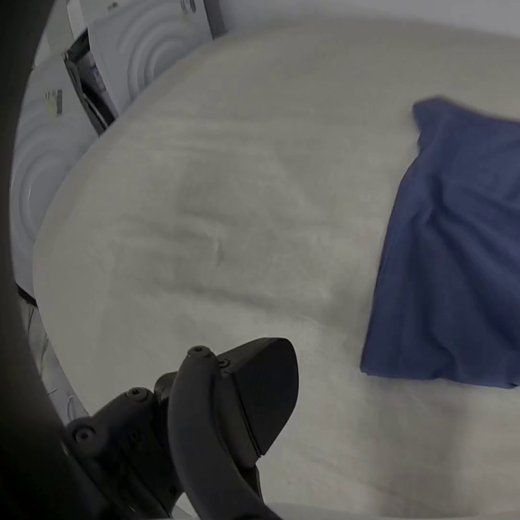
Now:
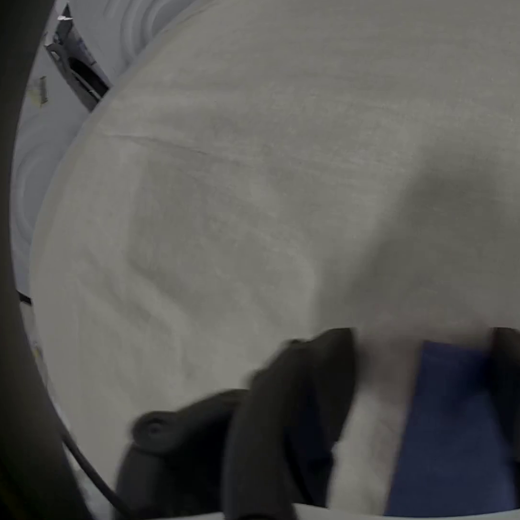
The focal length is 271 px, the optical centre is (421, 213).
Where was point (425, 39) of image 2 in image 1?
[368, 93]
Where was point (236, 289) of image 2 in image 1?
[263, 208]
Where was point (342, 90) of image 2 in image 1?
[321, 122]
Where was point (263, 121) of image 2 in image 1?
[276, 136]
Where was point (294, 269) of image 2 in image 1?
[296, 196]
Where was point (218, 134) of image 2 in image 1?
[247, 143]
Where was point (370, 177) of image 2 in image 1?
[335, 159]
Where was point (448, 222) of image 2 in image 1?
[369, 173]
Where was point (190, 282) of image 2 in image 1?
[233, 210]
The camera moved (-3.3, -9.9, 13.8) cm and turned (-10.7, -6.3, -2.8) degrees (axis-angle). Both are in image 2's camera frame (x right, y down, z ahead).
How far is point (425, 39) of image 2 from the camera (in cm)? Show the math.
Match in image 1: (368, 93)
Lens distortion: too large to triangulate
Estimated depth ≈ 20.8 cm
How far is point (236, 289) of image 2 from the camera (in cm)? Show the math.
Match in image 1: (263, 208)
Lens distortion: too large to triangulate
Estimated depth ≈ 11.7 cm
